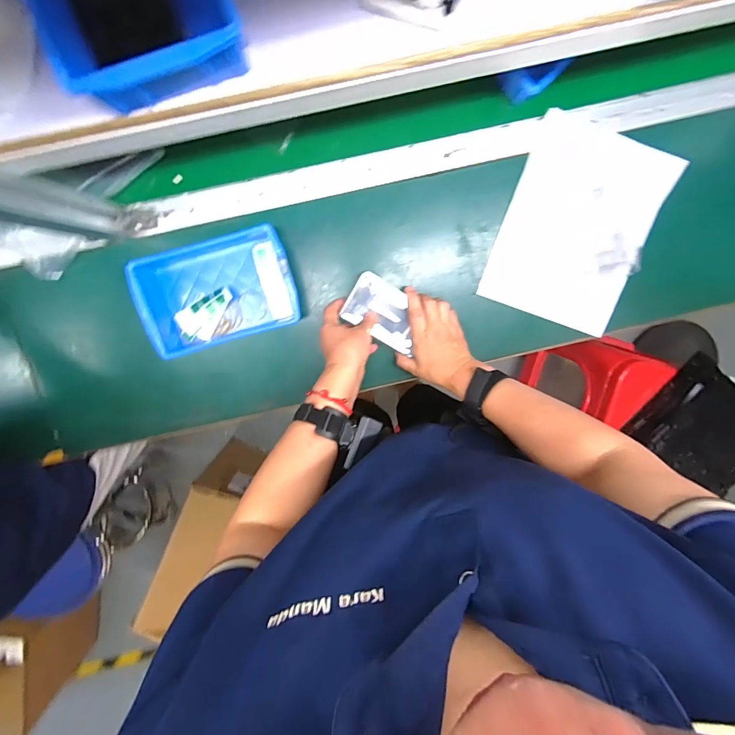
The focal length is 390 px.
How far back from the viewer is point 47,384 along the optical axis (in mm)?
613

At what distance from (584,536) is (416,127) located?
62.1 cm

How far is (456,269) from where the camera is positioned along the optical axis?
584 millimetres

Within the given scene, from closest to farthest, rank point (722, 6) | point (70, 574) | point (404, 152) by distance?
point (722, 6) < point (404, 152) < point (70, 574)

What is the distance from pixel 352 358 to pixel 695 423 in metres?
0.84

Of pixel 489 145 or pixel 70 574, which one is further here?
pixel 70 574

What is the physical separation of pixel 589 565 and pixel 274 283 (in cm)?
50.6

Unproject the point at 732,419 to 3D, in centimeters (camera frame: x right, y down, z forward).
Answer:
(80.2, 11.2, 83.5)

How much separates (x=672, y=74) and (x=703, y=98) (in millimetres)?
152

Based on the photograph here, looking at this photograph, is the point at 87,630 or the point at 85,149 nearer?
the point at 85,149

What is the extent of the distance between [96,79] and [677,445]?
1.14 meters

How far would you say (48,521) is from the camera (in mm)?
625

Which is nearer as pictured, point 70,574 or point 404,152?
point 404,152

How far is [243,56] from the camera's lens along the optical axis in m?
0.31

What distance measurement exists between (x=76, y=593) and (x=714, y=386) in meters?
1.58

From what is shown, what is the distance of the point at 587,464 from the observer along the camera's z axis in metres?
0.39

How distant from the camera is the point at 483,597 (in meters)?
0.22

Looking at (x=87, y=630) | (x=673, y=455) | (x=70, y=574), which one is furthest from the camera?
(x=87, y=630)

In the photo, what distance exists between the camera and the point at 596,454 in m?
0.39

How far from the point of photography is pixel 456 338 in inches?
22.12

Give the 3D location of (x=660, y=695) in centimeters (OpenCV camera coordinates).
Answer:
(11.5, 12.8, 15.3)

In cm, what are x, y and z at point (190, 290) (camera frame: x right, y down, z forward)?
(-26.1, -11.6, 58.4)

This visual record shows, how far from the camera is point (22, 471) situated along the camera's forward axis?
579mm
